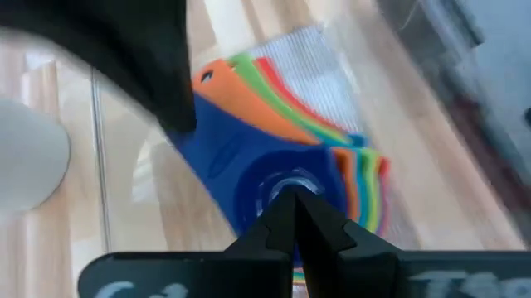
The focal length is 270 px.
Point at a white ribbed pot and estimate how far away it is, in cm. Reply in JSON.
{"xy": [34, 136], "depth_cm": 22.4}
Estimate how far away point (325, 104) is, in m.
0.219
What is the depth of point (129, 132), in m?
0.254
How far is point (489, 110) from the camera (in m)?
0.188
